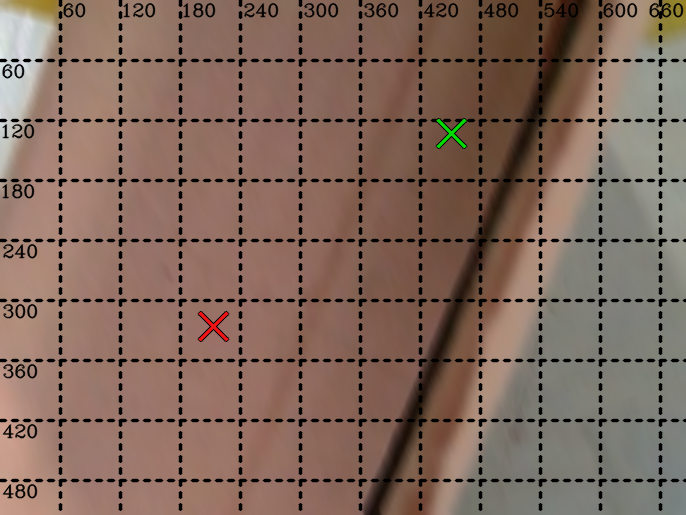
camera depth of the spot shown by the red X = 6.8 cm
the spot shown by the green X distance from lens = 6.5 cm
